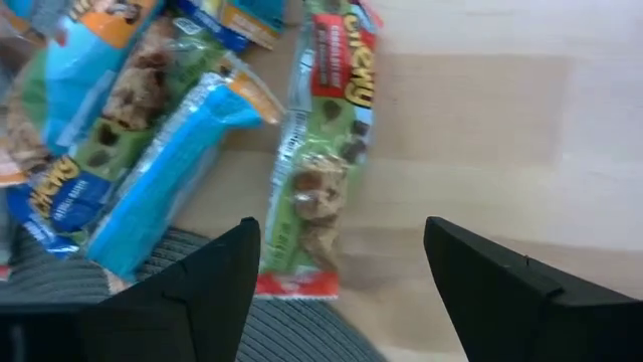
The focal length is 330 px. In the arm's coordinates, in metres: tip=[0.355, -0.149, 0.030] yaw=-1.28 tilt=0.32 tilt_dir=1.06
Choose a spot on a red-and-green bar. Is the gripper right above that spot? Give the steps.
Red-and-green bar: at (316, 186)
Where the gripper would land: (362, 209)
Gap right in the image: about -0.016 m
Gap up in the image: about 0.012 m
Image right, in the arm's axes = (cos(yaw), sin(yaw)) = (cos(-1.28), sin(-1.28)) = (0.287, -0.958)
Image up, in the arm's axes = (-sin(yaw), cos(yaw)) = (0.958, 0.287)
Move = gap right * image right + gap up * image up = -0.016 * (0.287, -0.958) + 0.012 * (0.958, 0.287) = (0.007, 0.019) m
Goal = tip + move = (0.355, -0.149) + (0.007, 0.019) = (0.362, -0.130) m
Distance to move = sqrt(0.007^2 + 0.019^2) = 0.02025 m
Lined up (within 0.02 m)? 0.02025 >= 0.02, so no
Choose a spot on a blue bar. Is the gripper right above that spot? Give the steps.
Blue bar: at (172, 175)
Where the gripper would land: (362, 209)
Gap right in the image: about -0.075 m
Gap up in the image: about 0.016 m
Image right, in the arm's axes = (cos(yaw), sin(yaw)) = (cos(-1.28), sin(-1.28)) = (0.287, -0.958)
Image up, in the arm's axes = (-sin(yaw), cos(yaw)) = (0.958, 0.287)
Move = gap right * image right + gap up * image up = -0.075 * (0.287, -0.958) + 0.016 * (0.958, 0.287) = (-0.006, 0.076) m
Goal = tip + move = (0.355, -0.149) + (-0.006, 0.076) = (0.349, -0.073) m
Distance to move = sqrt((-0.006)^2 + 0.076^2) = 0.076 m
Lined up (within 0.02 m)? 0.076 >= 0.02, so no
